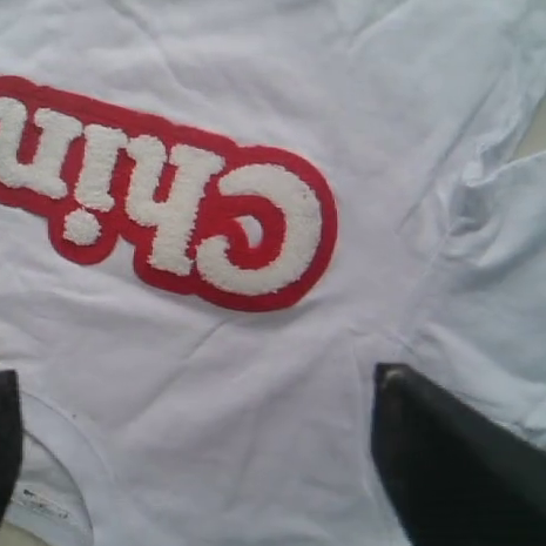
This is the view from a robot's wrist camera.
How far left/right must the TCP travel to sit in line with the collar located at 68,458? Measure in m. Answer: Left: 0.069m
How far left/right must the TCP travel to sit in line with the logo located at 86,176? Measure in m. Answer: Left: 0.056m
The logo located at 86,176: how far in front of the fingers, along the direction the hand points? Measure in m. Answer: Approximately 0.200m
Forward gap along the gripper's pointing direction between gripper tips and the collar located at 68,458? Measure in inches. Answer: Approximately 6.4in
